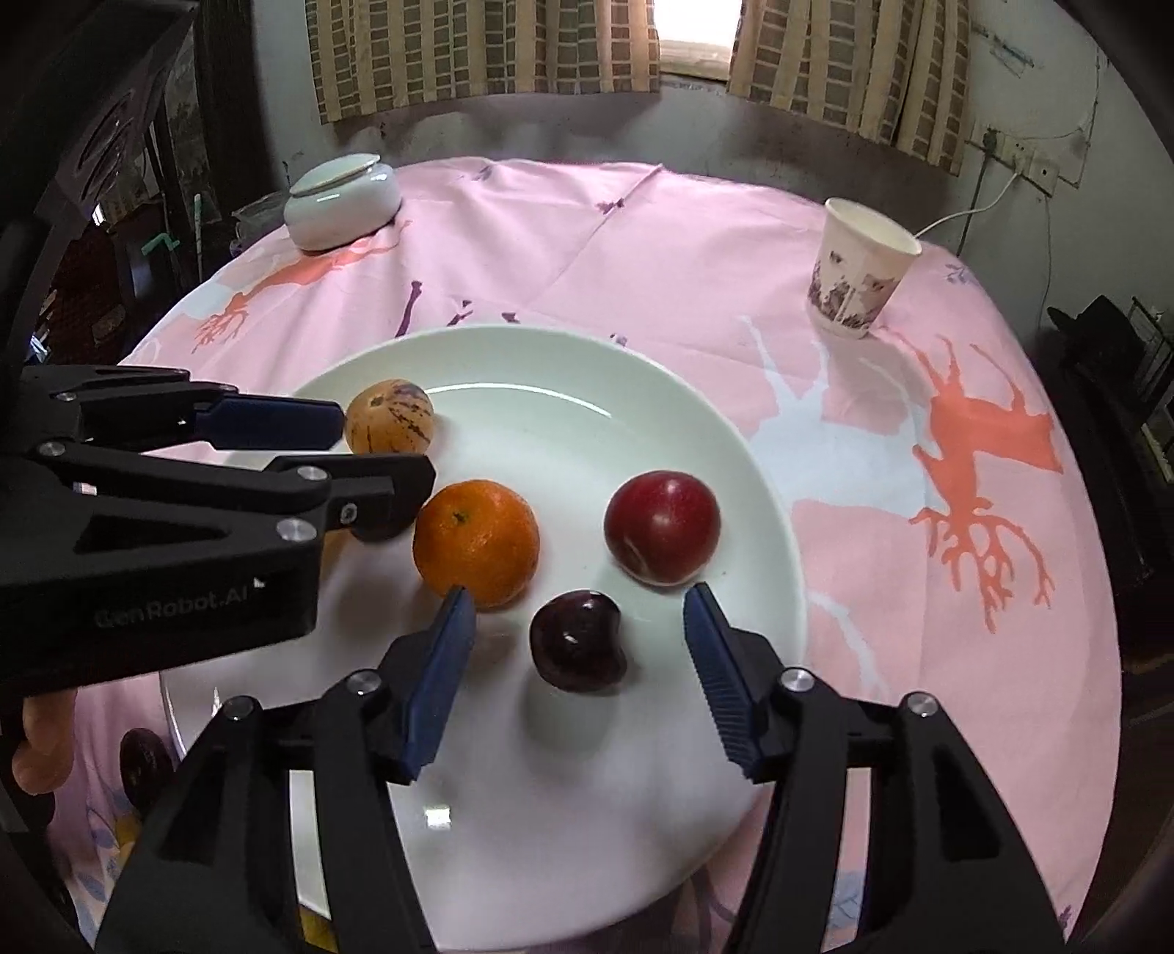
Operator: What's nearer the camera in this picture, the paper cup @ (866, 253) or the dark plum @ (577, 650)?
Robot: the dark plum
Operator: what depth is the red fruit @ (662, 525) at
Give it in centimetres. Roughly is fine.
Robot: 14 cm
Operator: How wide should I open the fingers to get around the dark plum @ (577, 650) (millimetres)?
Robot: 27 mm
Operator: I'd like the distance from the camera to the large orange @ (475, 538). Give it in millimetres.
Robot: 139 mm
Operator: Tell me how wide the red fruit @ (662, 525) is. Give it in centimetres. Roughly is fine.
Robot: 4 cm
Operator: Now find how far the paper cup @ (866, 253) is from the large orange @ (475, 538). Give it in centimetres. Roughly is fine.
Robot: 27 cm
